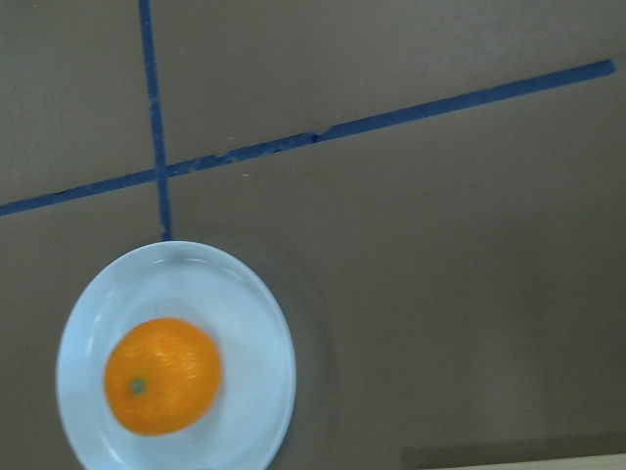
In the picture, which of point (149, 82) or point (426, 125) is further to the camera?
point (149, 82)

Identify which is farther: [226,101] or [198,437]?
[226,101]

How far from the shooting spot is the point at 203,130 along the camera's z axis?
1.165 ft

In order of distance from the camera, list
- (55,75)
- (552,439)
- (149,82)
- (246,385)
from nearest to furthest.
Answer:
(552,439) → (246,385) → (149,82) → (55,75)

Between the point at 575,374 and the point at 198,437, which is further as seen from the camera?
the point at 198,437

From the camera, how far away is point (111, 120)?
378 mm

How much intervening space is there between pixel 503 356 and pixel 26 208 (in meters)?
0.40

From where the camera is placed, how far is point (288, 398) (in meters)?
0.31

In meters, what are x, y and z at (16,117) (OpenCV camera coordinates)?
(-0.268, -0.104, 0.405)

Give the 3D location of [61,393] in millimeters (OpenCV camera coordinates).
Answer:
(-193, 122, 344)

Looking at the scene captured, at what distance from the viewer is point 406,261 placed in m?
0.31

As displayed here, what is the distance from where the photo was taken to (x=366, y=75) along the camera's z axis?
12.85 inches

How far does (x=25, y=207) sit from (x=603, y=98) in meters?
0.45

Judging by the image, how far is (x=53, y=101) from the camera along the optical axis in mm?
396

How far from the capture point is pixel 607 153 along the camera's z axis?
28.2 centimetres

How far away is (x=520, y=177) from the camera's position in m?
0.29

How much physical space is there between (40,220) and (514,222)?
375mm

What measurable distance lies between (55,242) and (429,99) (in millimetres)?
321

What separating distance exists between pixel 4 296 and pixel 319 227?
28.4 cm

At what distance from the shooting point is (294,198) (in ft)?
1.08

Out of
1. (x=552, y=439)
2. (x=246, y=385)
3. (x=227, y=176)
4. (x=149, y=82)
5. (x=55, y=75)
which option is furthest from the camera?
(x=55, y=75)

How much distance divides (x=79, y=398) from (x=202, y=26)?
1.009ft

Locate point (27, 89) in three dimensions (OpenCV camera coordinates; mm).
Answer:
(-257, -129, 404)
